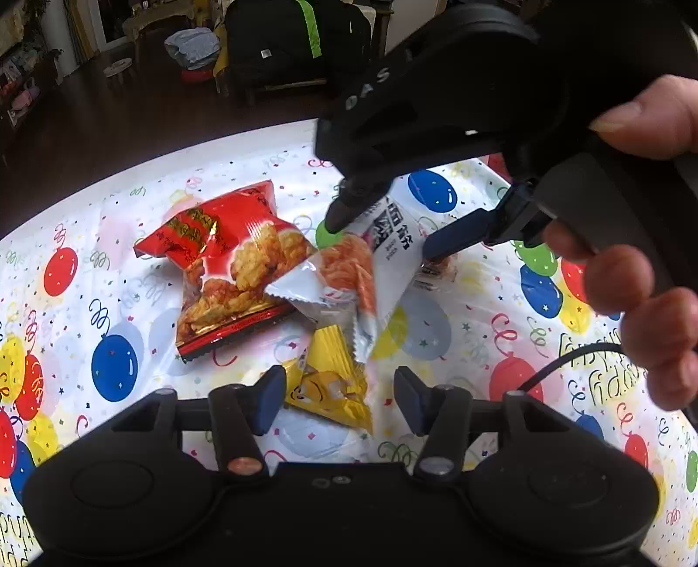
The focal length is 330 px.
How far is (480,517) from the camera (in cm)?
4.4

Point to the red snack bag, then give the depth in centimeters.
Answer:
(226, 266), 14.6 centimeters

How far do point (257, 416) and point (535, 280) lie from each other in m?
0.227

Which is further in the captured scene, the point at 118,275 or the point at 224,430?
the point at 118,275

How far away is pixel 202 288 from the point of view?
0.144 m

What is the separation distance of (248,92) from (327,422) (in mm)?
1765

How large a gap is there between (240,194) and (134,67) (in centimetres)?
304.0

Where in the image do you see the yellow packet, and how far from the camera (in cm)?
(327, 379), 14.3 cm

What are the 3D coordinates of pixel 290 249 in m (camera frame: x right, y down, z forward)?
(-0.027, -0.025, 0.167)

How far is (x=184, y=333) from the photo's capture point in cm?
14.2

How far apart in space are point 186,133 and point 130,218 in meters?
1.521

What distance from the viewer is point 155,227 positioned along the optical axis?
21.8 cm

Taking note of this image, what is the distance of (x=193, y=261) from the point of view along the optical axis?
155 millimetres

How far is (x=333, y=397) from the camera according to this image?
145 millimetres

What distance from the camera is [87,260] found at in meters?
0.198

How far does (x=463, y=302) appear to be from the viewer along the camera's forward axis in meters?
0.211

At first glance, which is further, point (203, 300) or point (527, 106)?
point (203, 300)

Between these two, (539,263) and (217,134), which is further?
(217,134)

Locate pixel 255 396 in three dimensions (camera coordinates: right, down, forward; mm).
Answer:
(-30, 34, 106)
